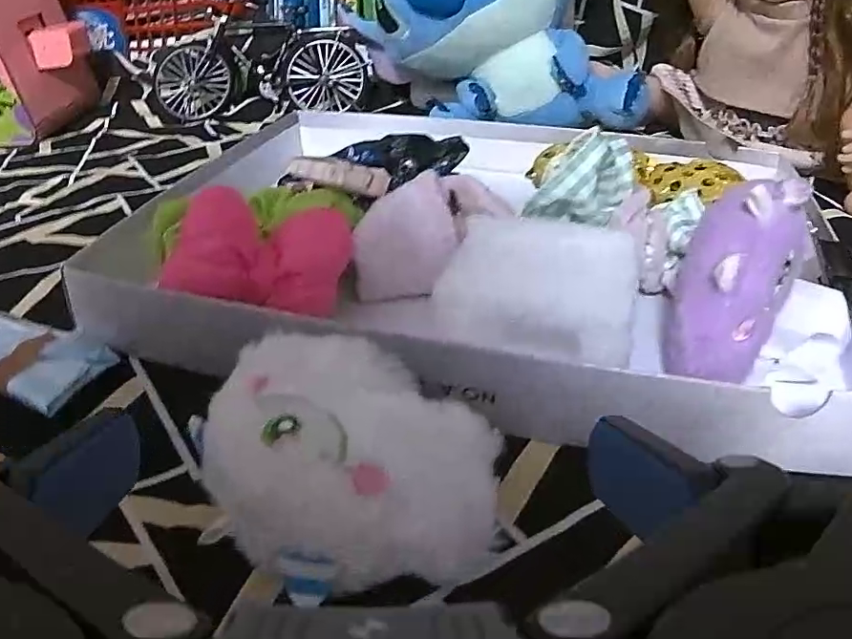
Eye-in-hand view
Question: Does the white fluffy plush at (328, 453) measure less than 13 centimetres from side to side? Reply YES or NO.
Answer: YES.

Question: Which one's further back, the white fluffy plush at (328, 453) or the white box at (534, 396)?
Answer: white box

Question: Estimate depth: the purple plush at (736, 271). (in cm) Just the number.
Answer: 19.3

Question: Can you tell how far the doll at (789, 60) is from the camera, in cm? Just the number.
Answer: 38.6

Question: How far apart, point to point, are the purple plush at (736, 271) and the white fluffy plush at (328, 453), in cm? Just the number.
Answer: 13.0

